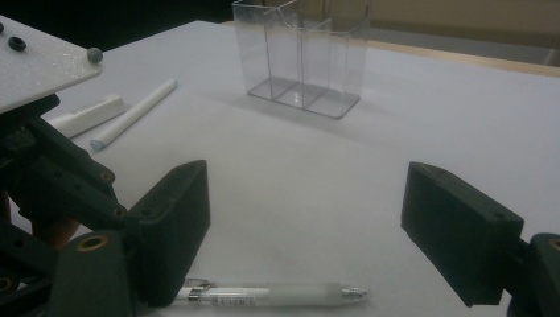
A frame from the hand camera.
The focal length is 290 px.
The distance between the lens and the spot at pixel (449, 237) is 8 cm.
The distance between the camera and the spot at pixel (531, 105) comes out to 29 cm.
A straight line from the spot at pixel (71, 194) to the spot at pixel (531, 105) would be 40 cm long.
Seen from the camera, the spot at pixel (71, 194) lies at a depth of 13 cm.
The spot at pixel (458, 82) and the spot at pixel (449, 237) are 34 cm apart.
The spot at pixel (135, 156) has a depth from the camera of 27 cm.
